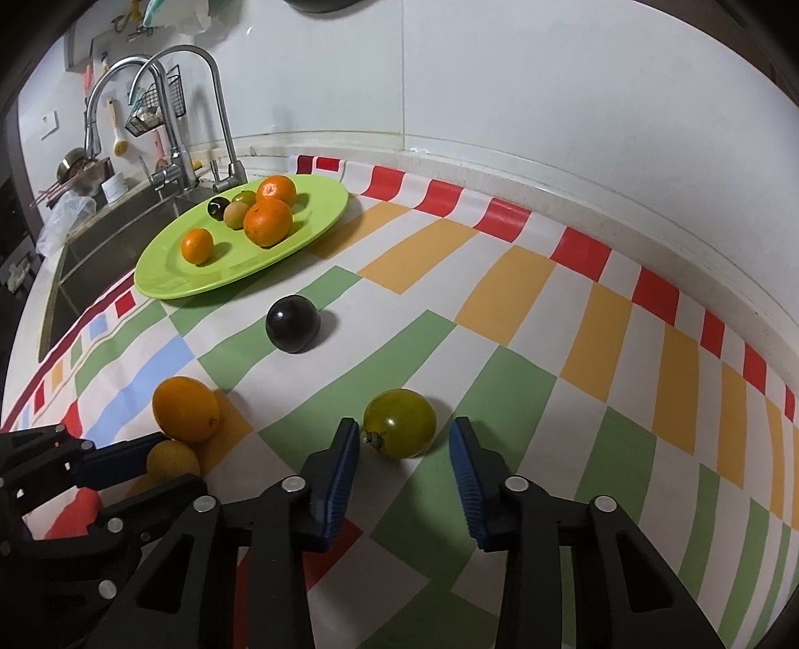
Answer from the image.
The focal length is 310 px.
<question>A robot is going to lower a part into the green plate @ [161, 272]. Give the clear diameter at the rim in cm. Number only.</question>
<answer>19.6</answer>
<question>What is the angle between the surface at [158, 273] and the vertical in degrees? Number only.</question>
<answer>72</answer>
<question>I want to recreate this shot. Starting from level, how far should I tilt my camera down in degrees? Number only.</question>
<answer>46</answer>
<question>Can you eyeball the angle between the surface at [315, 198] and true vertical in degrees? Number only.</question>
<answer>72</answer>
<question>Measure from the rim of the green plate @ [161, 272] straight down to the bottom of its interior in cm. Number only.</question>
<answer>1.7</answer>
